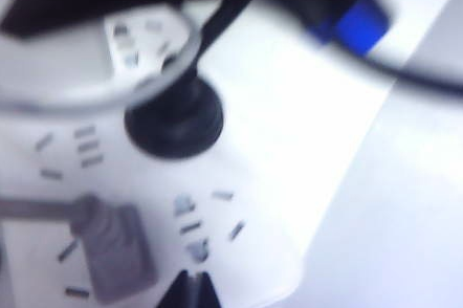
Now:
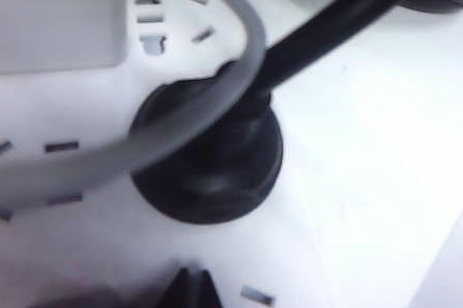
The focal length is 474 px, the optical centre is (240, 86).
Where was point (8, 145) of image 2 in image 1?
[51, 135]
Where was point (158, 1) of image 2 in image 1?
[128, 33]
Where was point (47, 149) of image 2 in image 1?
[76, 134]
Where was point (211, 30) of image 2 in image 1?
[166, 44]
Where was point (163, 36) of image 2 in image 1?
[137, 54]
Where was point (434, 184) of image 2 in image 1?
[342, 122]
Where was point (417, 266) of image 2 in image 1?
[334, 176]
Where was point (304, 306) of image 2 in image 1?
[249, 198]
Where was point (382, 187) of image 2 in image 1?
[306, 129]
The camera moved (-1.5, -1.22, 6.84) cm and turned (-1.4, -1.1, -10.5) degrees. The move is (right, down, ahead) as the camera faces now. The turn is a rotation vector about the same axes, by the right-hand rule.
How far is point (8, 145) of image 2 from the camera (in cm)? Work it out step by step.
Same point in image 1: (51, 135)
Lens distortion: small
Corrected for the turn = (51, 135) rotated by (1.4, 1.1, 10.5) degrees = (57, 89)
Disparity in y = 89 - 145 = -56 px
Pixels from centre = 89 - 86 = 3 px
Depth = (focal length × move down - pixels from centre × move ahead) / disparity = (474 × (-1.22) - 3 × 6.84) / (-56) = (-578.28 - 20.52) / (-56) = -598.8 / (-56) = 10.7 cm
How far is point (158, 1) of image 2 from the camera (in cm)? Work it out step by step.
Same point in image 1: (128, 33)
Lens distortion: small
Corrected for the turn = (128, 33) rotated by (1.4, 1.1, 10.5) degrees = (150, 3)
Disparity in x = 150 - 158 = -8 px, too small to triangulate
Depth by eye ≈ 14.3 cm
